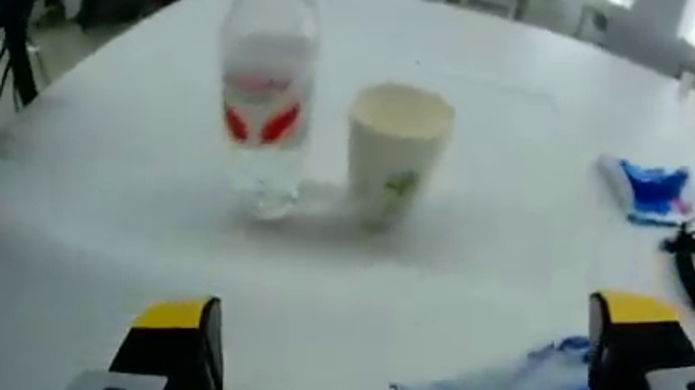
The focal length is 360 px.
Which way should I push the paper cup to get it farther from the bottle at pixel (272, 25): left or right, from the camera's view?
Right.

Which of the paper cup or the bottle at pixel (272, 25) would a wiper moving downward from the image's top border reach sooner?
The bottle.

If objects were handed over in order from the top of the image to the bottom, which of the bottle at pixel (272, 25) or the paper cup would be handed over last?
The paper cup.

